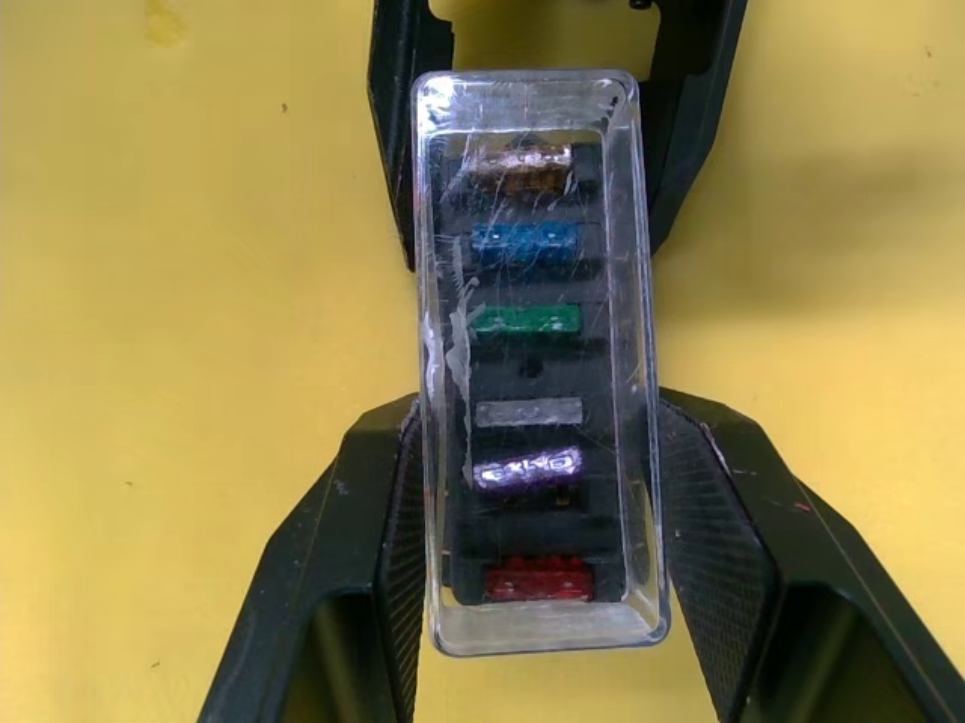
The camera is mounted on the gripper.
Distance of the blue fuse seen at (520, 244) from the lens, in millimeters? A rough figure will do. Leave out the unit.

96

Camera distance of the purple fuse seen at (551, 466), in millimeters? A rough figure will do. Leave out the unit.

93

Guess the length of the blue fuse seen at (520, 244). Use millimeters. A rough figure will do. Leave out the unit.

17

In this picture, how far from the camera is the green fuse seen at (498, 320), in millimeters? A rough figure will do. Leave out the unit.

95

